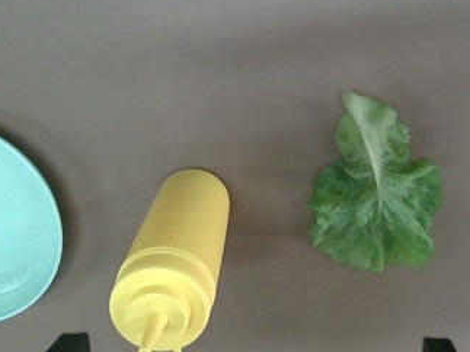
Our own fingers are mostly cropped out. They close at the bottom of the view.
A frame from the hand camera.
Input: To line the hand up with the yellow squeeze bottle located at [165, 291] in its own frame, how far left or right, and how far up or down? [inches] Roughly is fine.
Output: Left: 3 in, down: 2 in.
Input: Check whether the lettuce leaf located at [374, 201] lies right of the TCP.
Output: Yes.
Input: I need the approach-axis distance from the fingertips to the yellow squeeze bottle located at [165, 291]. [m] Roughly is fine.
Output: 0.16 m.
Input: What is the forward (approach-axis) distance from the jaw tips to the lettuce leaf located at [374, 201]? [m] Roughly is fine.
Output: 0.32 m.
